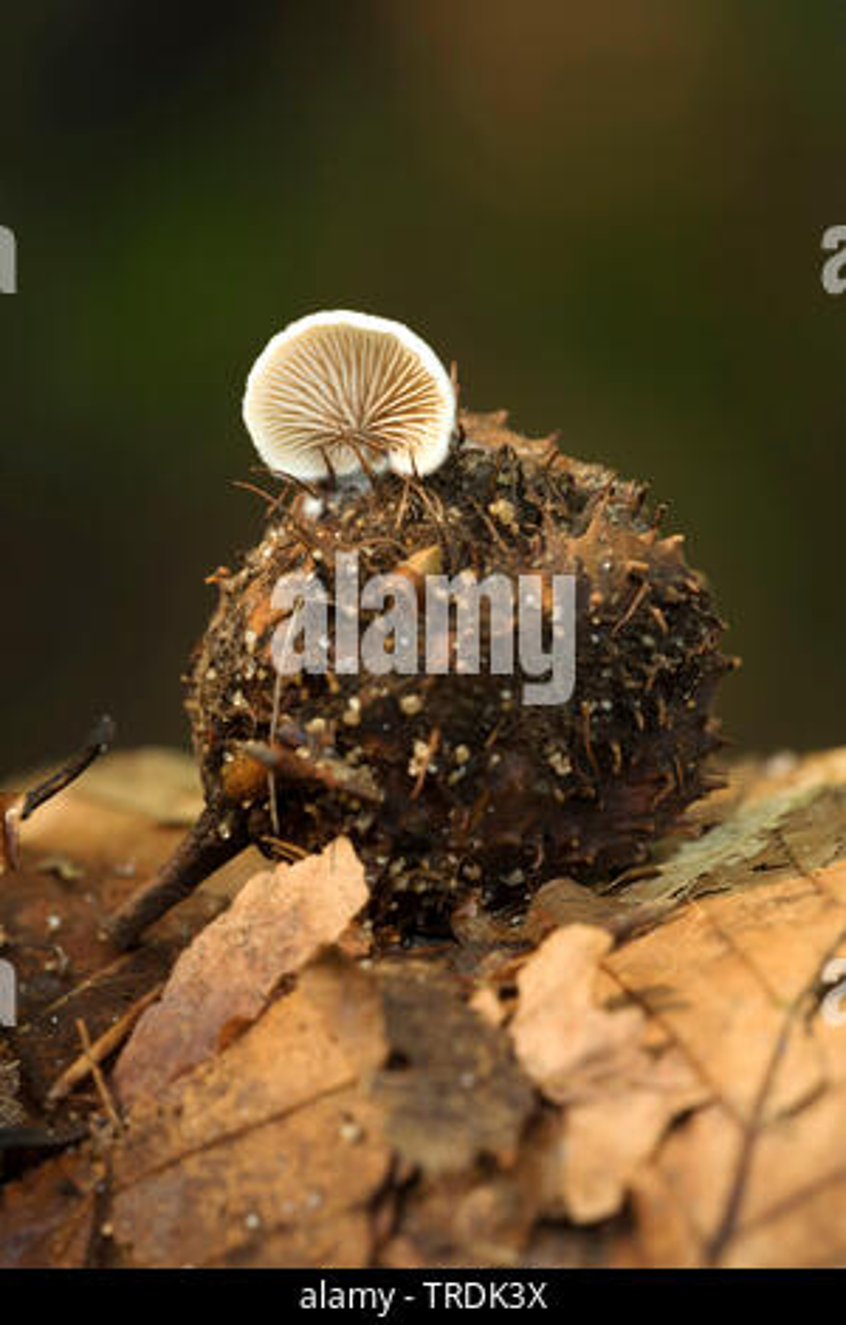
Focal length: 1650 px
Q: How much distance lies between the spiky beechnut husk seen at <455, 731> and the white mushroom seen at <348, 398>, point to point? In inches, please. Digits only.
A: 0.6
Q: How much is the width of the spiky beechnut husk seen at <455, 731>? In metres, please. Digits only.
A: 0.019
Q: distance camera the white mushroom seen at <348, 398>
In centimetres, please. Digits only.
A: 7.3
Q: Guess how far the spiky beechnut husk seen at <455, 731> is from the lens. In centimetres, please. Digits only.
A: 6.9
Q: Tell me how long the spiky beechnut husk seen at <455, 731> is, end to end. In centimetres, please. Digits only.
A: 2.9
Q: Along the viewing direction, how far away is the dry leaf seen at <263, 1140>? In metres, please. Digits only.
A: 0.059
